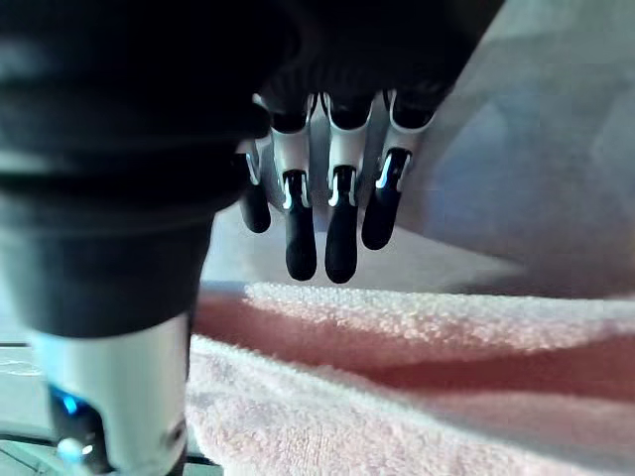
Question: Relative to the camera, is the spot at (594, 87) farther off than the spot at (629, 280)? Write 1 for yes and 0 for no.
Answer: 0

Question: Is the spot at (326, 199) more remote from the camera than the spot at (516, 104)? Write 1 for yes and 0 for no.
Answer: 1

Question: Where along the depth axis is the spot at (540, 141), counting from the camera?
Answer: 5 inches

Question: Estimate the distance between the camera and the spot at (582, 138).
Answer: 4 inches

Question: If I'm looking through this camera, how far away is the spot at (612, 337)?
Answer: 5 inches

